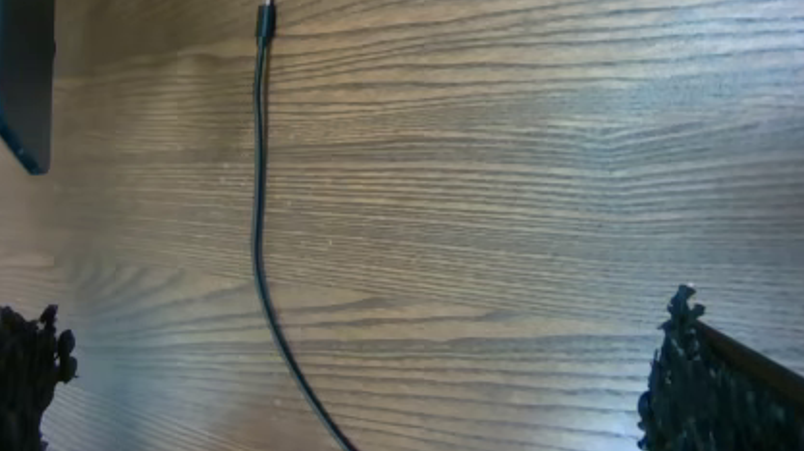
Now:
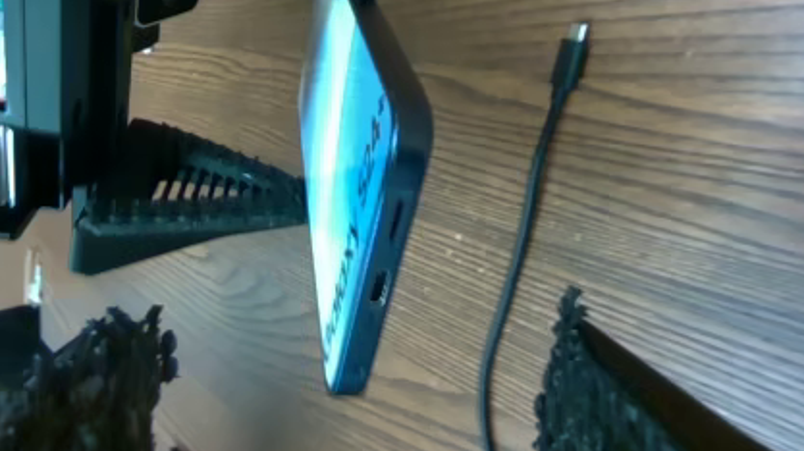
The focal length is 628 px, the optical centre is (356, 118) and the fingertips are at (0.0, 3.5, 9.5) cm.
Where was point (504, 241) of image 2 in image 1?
[251, 157]
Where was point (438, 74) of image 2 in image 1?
[195, 52]
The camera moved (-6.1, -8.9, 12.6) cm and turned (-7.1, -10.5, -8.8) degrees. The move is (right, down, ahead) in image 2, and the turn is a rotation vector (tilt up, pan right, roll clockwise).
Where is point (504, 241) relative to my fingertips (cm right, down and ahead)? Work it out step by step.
Match in image 1: (251, 157)
Lens distortion: small
Corrected for the turn = (251, 157) rotated by (7.1, 10.5, 8.8) degrees = (368, 72)
Disparity in y = 72 − 241 = -169 px
Pixels from centre = 72 − 118 = -46 px
Depth = (focal length × move down − pixels from centre × move ahead) / disparity = (628 × (-8.9) − (-46) × 12.6) / (-169) = (-5589.2 − (-579.6)) / (-169) = -5009.6 / (-169) = 29.6 cm
Right of the camera = (x − centre x) × depth / focal length = (504 − 356) × 29.6 / 628 = 7.0 cm
Down from the camera = (y − centre y) × depth / focal length = (241 − 118) × 29.6 / 628 = 5.8 cm
Offset = (right, down, depth) − fingertips = (7.0, 5.8, 29.6) − (0.0, 3.5, 9.5) = (7.0, 2.3, 20.1) cm
Between the fingers? no
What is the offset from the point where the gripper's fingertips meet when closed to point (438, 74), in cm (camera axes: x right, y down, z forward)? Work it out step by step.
Match in image 1: (195, 52)
Lens distortion: small
Corrected for the turn = (195, 52) rotated by (7.1, 10.5, 8.8) degrees = (329, -40)
Disparity in y = -40 − 74 = -114 px
Pixels from centre = -40 − 118 = -158 px
Depth = (focal length × move down − pixels from centre × move ahead) / disparity = (628 × (-8.9) − (-158) × 12.6) / (-114) = (-5589.2 − (-1990.8)) / (-114) = -3598.4 / (-114) = 31.6 cm
Right of the camera = (x − centre x) × depth / focal length = (438 − 356) × 31.6 / 628 = 4.1 cm
Down from the camera = (y − centre y) × depth / focal length = (74 − 118) × 31.6 / 628 = -2.2 cm
Offset = (right, down, depth) − fingertips = (4.1, -2.2, 31.6) − (0.0, 3.5, 9.5) = (4.1, -5.7, 22.1) cm
Between the fingers? no
